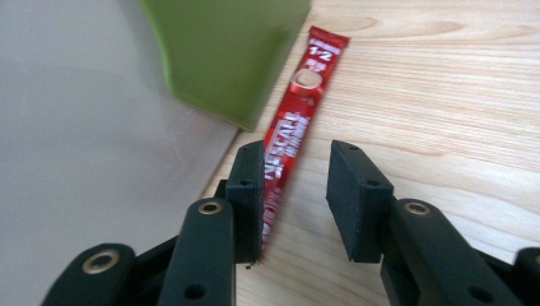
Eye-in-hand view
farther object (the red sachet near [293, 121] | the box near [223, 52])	red sachet
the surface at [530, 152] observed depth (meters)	0.123
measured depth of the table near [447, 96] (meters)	0.145
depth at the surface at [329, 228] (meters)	0.124
